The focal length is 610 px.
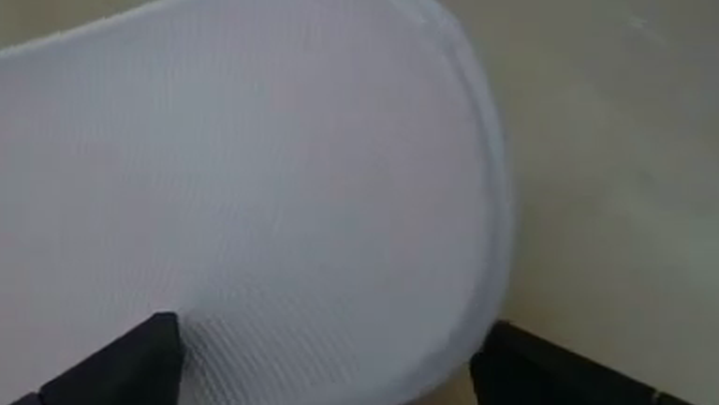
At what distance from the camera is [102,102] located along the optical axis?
4.87 inches

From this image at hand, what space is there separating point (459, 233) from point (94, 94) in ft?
0.27

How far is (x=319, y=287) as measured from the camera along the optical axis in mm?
105

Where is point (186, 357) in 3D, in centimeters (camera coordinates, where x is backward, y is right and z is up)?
(-11.0, -3.3, -2.9)

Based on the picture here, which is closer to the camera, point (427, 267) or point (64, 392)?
point (64, 392)

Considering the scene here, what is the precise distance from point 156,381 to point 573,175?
11.5 centimetres

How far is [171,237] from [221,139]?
0.85 inches

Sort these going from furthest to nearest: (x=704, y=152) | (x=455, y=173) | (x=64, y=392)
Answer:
(x=704, y=152) > (x=455, y=173) > (x=64, y=392)

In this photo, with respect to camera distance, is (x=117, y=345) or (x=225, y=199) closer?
(x=117, y=345)

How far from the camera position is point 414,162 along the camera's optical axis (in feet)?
0.34

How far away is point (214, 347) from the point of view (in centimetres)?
10.9

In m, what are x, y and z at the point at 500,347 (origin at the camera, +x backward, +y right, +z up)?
(-0.098, 0.022, -0.023)

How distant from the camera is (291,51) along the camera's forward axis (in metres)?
0.11

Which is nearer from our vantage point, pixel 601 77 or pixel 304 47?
pixel 304 47

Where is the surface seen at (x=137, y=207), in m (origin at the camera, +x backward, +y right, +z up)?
(-0.119, -0.045, -0.001)

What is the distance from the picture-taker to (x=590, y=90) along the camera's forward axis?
159 millimetres

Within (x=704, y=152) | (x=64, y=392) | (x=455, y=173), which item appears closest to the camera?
(x=64, y=392)

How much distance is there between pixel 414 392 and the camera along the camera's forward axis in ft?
0.33

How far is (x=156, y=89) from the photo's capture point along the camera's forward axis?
4.70 inches

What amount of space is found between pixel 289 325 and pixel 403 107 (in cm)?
4.2

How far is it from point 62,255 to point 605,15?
0.14m

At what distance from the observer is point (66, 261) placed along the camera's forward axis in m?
0.12

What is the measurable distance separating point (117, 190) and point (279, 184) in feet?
0.12
